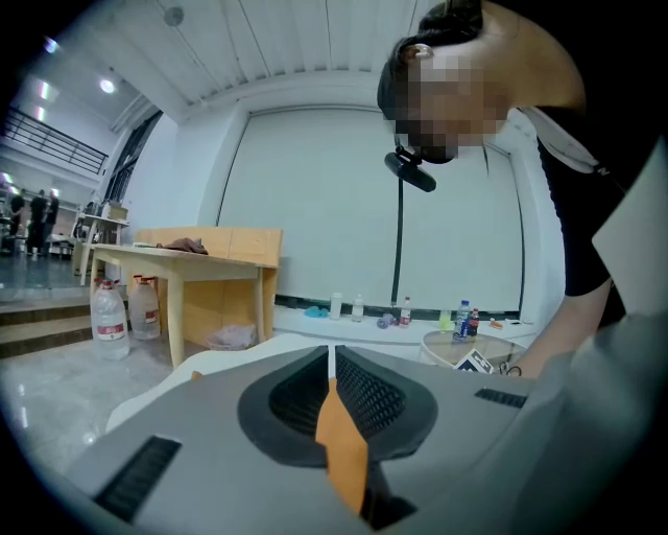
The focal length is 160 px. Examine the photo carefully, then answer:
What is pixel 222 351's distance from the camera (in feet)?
1.232

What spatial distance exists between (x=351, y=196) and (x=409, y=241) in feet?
2.061

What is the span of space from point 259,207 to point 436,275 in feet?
5.607

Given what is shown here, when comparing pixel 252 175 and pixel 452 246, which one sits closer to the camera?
pixel 452 246

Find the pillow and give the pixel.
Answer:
(340, 439)

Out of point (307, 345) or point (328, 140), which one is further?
point (328, 140)

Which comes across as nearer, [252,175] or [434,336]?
[434,336]

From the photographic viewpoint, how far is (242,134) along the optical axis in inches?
54.43

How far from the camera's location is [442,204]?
48.36 inches

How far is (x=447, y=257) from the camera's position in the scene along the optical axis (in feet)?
3.990

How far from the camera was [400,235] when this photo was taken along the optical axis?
4.091 feet

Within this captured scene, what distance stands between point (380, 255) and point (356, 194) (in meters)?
0.563

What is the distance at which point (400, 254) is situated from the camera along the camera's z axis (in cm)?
124.3

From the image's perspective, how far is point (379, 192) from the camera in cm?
126.7

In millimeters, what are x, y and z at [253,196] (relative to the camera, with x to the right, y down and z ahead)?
(-770, -684, 1345)

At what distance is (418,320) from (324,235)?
3.646 feet

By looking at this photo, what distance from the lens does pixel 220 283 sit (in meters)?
1.035

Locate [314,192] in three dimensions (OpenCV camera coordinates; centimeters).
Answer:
(-16.3, -66.4, 130.4)
